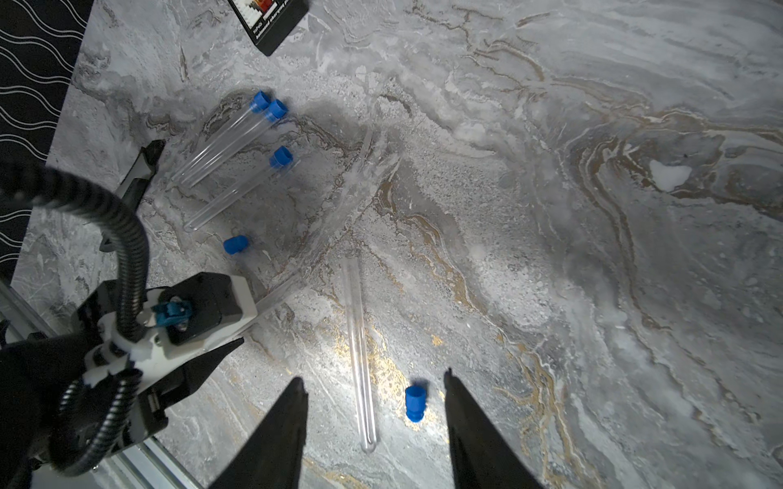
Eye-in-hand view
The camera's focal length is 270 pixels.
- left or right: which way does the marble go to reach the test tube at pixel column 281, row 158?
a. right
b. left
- b
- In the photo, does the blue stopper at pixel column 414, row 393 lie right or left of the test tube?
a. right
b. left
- a
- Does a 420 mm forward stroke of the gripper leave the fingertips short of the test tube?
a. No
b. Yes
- a
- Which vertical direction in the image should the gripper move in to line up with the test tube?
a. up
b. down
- a
